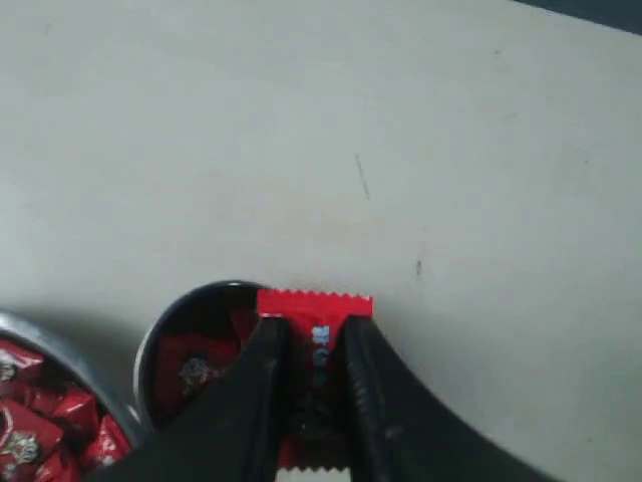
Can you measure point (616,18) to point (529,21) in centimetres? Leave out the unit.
5.5
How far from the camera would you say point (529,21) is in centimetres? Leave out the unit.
30.3
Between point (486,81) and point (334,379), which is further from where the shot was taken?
point (486,81)
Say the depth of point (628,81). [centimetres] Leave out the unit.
29.9
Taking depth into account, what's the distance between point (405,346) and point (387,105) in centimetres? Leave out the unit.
13.4
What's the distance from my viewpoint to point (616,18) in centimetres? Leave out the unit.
30.5
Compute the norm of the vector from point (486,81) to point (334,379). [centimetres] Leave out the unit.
23.9
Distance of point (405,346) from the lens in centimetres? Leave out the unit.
25.6
